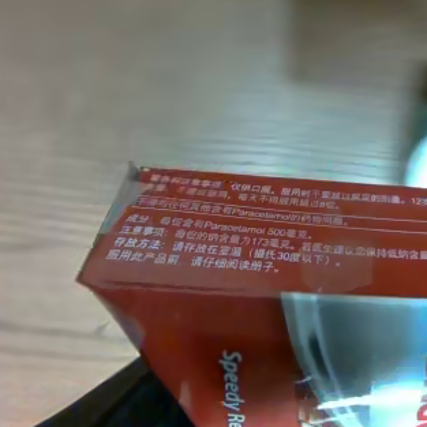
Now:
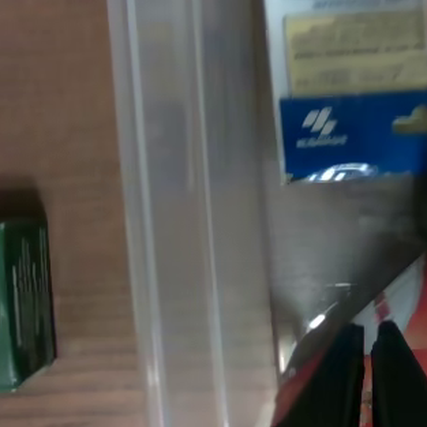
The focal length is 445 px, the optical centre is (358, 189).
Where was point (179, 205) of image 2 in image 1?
out of view
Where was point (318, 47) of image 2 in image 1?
out of view
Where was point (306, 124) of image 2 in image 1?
out of view
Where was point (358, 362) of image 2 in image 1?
on the gripper
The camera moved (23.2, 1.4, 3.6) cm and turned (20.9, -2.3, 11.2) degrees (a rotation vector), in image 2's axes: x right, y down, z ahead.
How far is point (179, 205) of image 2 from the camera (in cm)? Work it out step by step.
Match in image 1: out of view, so can't triangulate
Depth ≈ 18.3 cm
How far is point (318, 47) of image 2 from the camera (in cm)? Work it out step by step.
Match in image 1: out of view, so can't triangulate
Depth ≈ 14.8 cm
